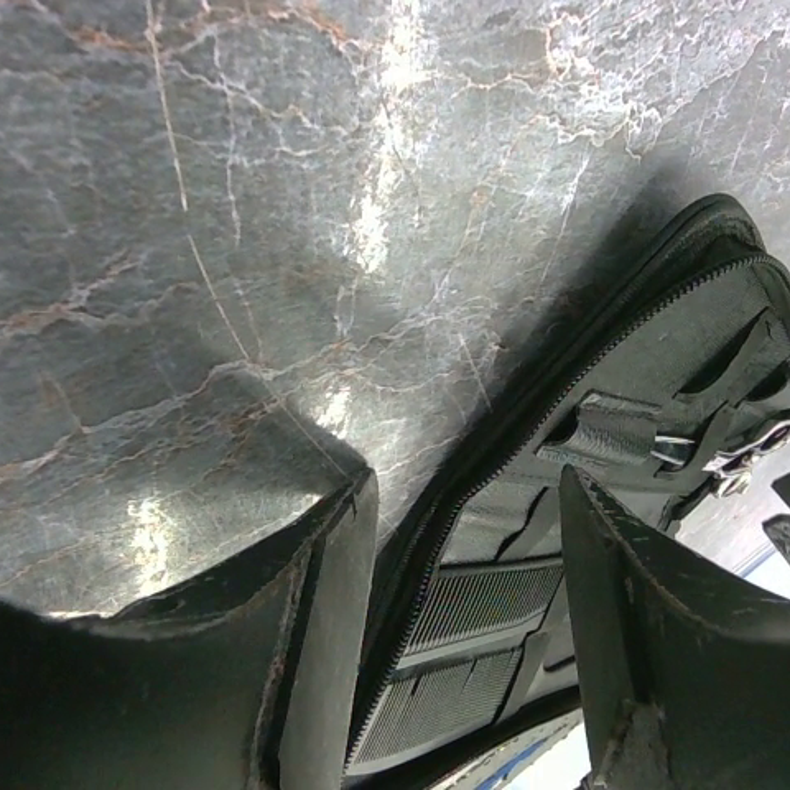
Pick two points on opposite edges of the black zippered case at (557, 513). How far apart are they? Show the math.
Actual size ≈ 19.4 cm
Endpoints: (351, 752), (777, 261)
Apparent size = √((777 − 351)² + (752 − 261)²) = 650 px
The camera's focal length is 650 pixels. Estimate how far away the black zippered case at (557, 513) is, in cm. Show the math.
Depth = focal length × actual size ÷ apparent size = 650 × 19.4 ÷ 650 = 19.4 cm
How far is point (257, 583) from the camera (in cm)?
8.1
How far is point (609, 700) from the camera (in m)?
0.092
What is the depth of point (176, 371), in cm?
10.0
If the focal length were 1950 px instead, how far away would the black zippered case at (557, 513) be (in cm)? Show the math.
Depth = focal length × actual size ÷ apparent size = 1950 × 19.4 ÷ 650 = 58.2 cm
